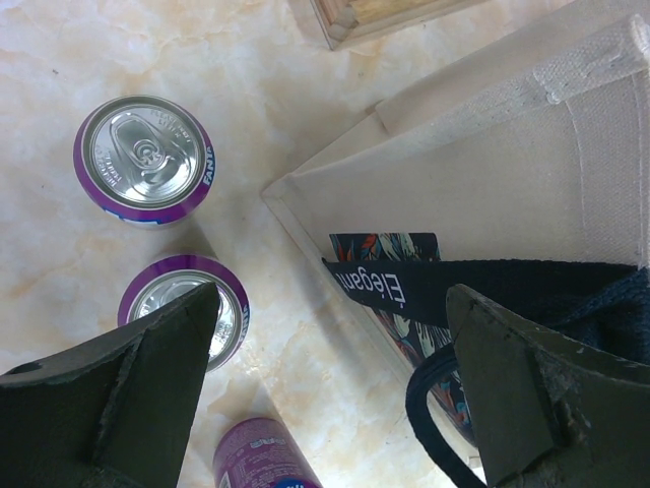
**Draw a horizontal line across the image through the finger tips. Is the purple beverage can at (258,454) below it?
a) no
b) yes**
b

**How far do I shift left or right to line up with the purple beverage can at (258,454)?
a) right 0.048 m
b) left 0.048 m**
b

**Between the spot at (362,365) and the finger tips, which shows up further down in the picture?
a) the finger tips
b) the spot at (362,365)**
b

